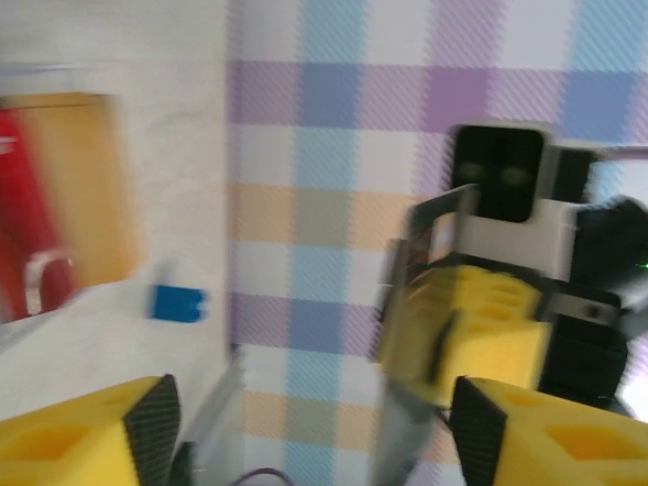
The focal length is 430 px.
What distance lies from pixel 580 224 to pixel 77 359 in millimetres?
337

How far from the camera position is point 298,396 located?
723mm

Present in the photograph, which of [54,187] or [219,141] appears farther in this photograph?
[219,141]

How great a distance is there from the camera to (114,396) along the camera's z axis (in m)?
0.08

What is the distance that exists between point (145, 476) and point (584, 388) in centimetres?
17.8

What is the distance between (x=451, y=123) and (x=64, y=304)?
0.53 m

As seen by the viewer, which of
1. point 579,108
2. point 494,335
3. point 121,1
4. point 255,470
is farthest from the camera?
point 255,470

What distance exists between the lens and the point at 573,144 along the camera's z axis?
0.18m

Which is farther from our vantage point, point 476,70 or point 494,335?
point 476,70

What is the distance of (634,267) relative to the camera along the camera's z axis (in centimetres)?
23.2

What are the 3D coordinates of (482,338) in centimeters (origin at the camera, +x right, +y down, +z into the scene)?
(4.6, 2.7, 12.6)

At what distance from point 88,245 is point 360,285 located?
50.1 centimetres

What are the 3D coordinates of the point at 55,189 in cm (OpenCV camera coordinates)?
(-11.2, -2.2, 17.6)

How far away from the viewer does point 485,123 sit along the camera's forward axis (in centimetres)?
18.8

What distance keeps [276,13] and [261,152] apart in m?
0.19

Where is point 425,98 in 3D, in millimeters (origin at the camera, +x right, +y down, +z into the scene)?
(138, -197, 589)

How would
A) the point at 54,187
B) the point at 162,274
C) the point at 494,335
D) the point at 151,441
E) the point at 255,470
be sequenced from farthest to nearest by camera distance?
the point at 255,470 → the point at 162,274 → the point at 54,187 → the point at 494,335 → the point at 151,441

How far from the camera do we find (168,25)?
0.38 metres

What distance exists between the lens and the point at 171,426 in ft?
0.28

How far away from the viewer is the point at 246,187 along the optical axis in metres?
0.65

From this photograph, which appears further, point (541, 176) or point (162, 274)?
point (162, 274)

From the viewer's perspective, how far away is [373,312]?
0.67 m

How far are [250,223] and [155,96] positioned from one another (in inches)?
12.35
